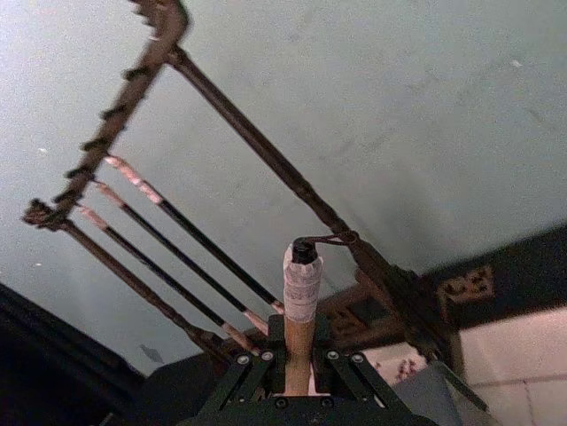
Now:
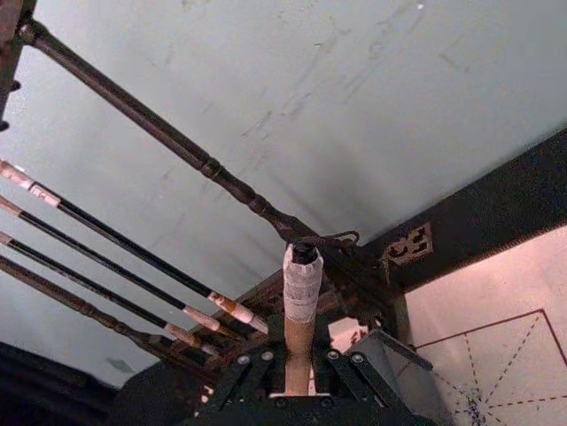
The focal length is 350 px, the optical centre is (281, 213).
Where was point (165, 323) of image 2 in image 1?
[223, 322]
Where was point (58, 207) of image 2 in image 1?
[158, 204]
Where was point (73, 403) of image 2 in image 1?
[103, 382]
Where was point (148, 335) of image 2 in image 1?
[201, 331]
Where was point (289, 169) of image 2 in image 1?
[357, 195]
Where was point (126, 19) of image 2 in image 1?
[236, 45]
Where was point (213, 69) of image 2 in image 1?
[306, 97]
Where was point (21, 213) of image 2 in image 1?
[123, 205]
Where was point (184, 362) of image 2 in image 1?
[230, 362]
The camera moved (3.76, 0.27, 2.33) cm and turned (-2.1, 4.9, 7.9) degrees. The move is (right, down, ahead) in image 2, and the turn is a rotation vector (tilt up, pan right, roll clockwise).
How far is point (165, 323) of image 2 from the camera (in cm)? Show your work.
Same point in image 1: (223, 322)
Lens distortion: small
With the camera's turn undone = (223, 322) rotated by (2.1, -4.9, -7.9) degrees = (208, 319)
Parallax in x = 208 − 165 = 43 px
Pixels from centre = 208 − 281 = -73 px
Depth = (focal length × move right − pixels from centre × move ahead) ÷ parallax = (350 × 3.76 − (-73) × 2.33) ÷ 43 = (1316 − (-170.09)) ÷ 43 = 1486.09 ÷ 43 = 34.6 cm
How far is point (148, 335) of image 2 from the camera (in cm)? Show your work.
Same point in image 1: (201, 331)
Lens distortion: small
With the camera's turn undone = (201, 331) rotated by (2.1, -4.9, -7.9) degrees = (187, 331)
Parallax in x = 187 − 148 = 39 px
Pixels from centre = 187 − 281 = -94 px
Depth = (focal length × move right − pixels from centre × move ahead) ÷ parallax = (350 × 3.76 − (-94) × 2.33) ÷ 39 = (1316 − (-219.02)) ÷ 39 = 1535.02 ÷ 39 = 39.4 cm
